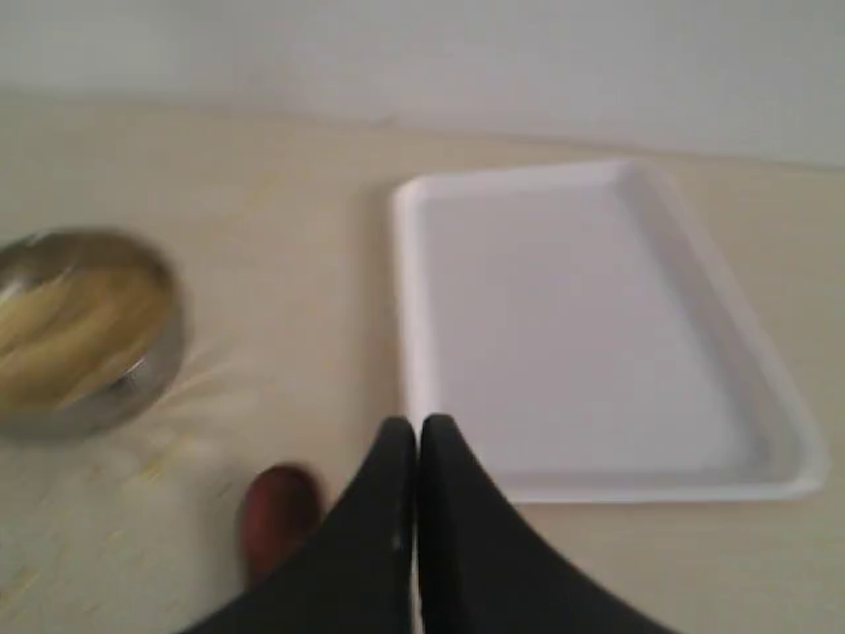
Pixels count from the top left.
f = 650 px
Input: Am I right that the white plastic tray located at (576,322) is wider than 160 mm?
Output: Yep
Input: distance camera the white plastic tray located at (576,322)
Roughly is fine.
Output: 399 mm
